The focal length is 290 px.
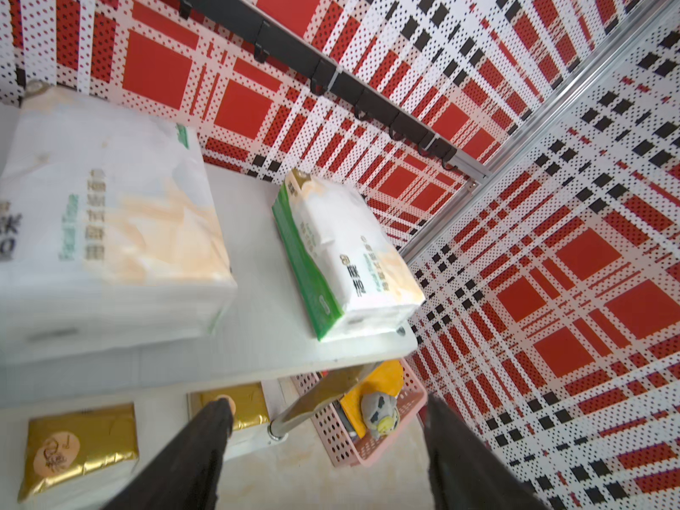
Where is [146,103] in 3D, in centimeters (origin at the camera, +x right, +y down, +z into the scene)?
(-26.6, -19.4, 37.5)

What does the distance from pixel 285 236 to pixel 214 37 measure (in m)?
0.278

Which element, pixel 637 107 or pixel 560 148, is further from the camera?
pixel 560 148

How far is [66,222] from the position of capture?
10.3 cm

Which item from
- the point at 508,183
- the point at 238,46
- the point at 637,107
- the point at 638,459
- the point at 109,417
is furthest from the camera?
the point at 508,183

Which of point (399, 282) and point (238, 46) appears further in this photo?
point (238, 46)

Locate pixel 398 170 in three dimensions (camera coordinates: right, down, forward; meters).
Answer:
(0.125, -0.174, 0.633)

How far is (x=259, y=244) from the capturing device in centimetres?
24.6

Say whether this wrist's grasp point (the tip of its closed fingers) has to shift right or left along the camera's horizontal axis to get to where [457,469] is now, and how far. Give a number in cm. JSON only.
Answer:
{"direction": "right", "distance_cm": 3.4}

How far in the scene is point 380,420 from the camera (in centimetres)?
51.1

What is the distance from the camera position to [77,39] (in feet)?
0.991

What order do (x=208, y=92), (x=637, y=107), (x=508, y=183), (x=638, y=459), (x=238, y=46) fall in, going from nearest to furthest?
(x=238, y=46) → (x=208, y=92) → (x=638, y=459) → (x=637, y=107) → (x=508, y=183)

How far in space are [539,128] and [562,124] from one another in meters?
0.041

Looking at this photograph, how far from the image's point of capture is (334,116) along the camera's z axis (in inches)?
19.11

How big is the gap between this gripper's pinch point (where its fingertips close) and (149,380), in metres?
0.099

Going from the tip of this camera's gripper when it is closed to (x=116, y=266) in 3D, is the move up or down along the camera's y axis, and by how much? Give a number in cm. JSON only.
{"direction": "up", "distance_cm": 4.5}

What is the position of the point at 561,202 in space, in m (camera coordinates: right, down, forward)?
(0.455, -0.103, 0.618)

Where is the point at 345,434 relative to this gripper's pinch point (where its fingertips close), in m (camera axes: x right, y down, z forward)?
(0.013, 0.237, 0.398)

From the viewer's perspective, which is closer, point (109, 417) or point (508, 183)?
point (109, 417)

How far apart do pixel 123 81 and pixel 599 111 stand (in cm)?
82.0

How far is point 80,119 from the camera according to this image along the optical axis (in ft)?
0.460

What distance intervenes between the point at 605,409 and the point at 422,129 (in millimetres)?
563

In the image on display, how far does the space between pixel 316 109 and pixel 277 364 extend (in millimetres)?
405

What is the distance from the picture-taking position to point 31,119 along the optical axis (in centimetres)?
12.6

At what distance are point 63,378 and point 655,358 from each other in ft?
2.444

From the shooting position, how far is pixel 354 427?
0.520m

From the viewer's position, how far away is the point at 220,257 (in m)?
0.136
